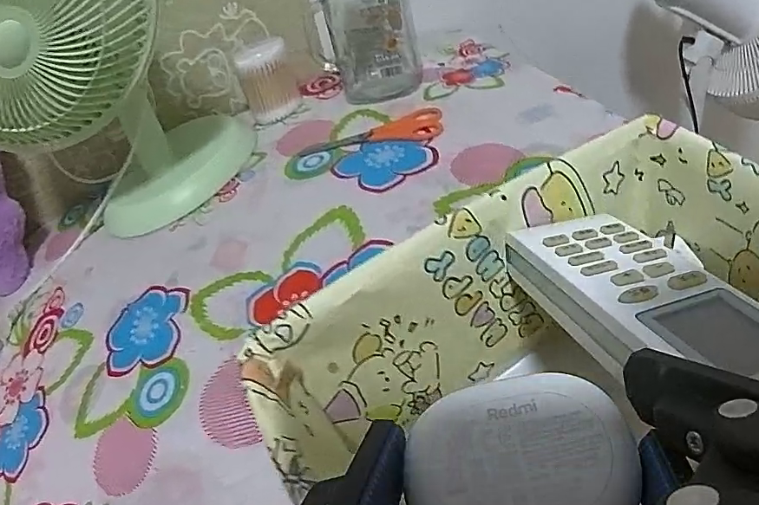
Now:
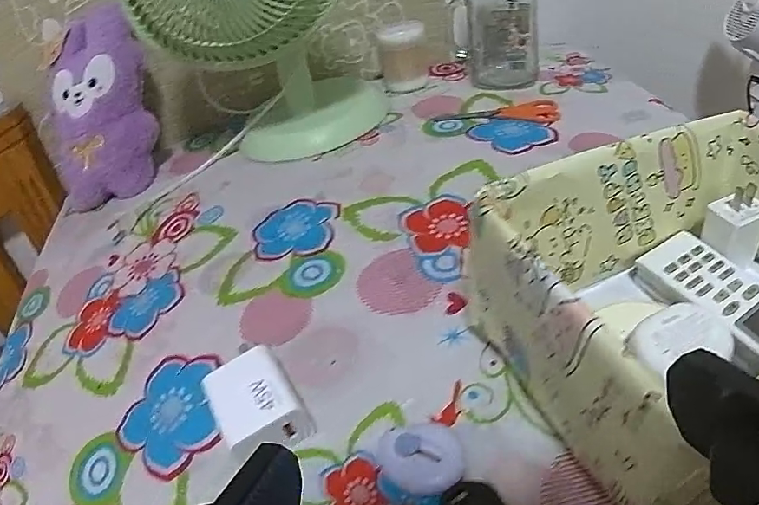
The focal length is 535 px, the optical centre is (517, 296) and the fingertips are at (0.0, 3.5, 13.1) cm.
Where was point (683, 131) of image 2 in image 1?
[558, 169]
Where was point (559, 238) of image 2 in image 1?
[391, 369]
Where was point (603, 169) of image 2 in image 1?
[432, 263]
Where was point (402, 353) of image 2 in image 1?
[246, 499]
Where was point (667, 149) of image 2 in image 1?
[535, 202]
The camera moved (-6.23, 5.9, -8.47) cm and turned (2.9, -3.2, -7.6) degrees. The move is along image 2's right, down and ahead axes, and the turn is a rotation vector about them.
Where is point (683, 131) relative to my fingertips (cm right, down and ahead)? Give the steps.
Match in image 1: (558, 169)
Lens distortion: too large to triangulate
Depth by eye ≈ 28.6 cm
Right of the camera ≈ 9.5 cm
Down from the camera ≈ -9.5 cm
Offset = (right, down, depth) - fingertips = (9.5, -9.5, 28.6) - (0.0, 3.5, 13.1) = (9.5, -13.0, 15.5) cm
Between the fingers? no
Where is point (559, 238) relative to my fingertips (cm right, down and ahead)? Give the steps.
Match in image 1: (391, 369)
Lens distortion: small
Without the rotation = (391, 369) rotated by (-2.9, 3.2, 7.6) degrees = (411, 380)
Parallax in x = 411 - 559 = -148 px
Pixels from centre = 411 - 517 = -106 px
Depth = (focal length · move right - pixels from centre · move ahead) / parallax = (535 · (-6.23) - (-106) · (-8.47)) / (-148) = (-3333.05 - 897.82) / (-148) = -4230.87 / (-148) = 28.6 cm
Right of the camera = (x - centre x) · depth / focal length = (559 - 517) · 28.6 / 535 = 2.2 cm
Down from the camera = (y - centre y) · depth / focal length = (238 - 296) · 28.6 / 535 = -3.1 cm
Offset = (right, down, depth) - fingertips = (2.2, -3.1, 28.6) - (0.0, 3.5, 13.1) = (2.2, -6.6, 15.5) cm
Between the fingers? no
